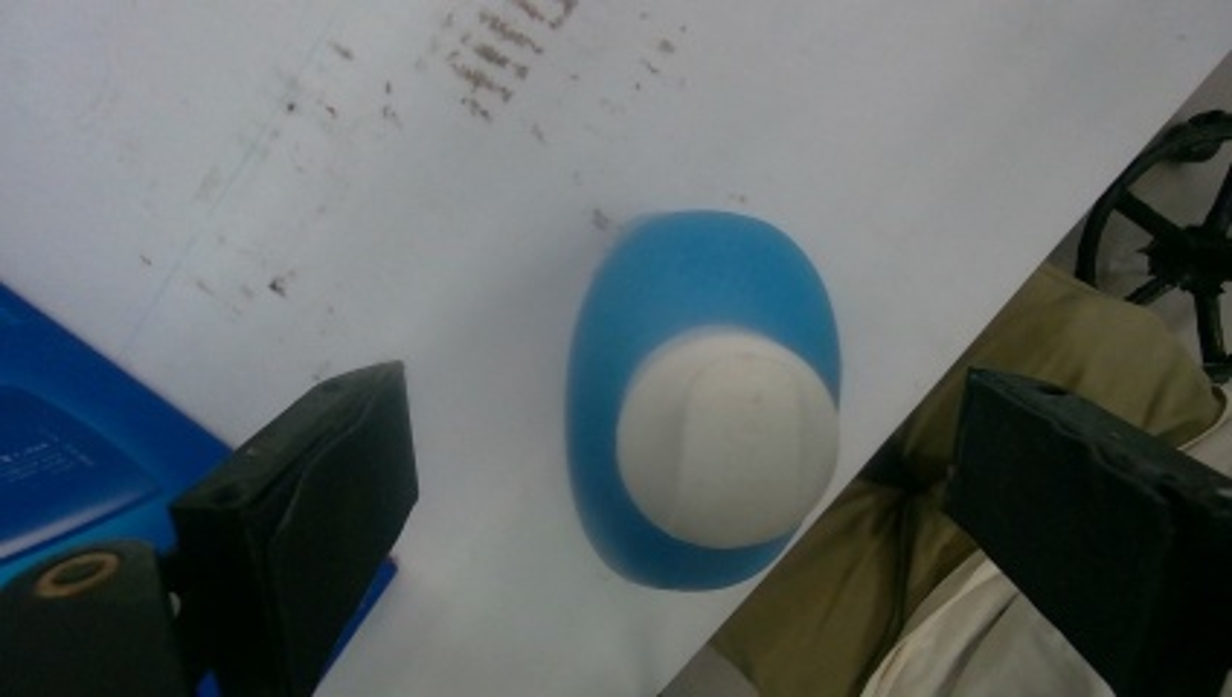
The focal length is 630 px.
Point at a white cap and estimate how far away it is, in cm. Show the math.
Location: (730, 413)
Endpoints: (617, 438), (835, 438)
Apparent size = 835 - 617 = 218 px
True size ≈ 3.1 cm
Distance = focal length * true size / apparent size = 630 * 3.1 / 218 = 9.0 cm
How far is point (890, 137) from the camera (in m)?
0.264
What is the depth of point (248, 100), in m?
0.261
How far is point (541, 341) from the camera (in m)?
0.279
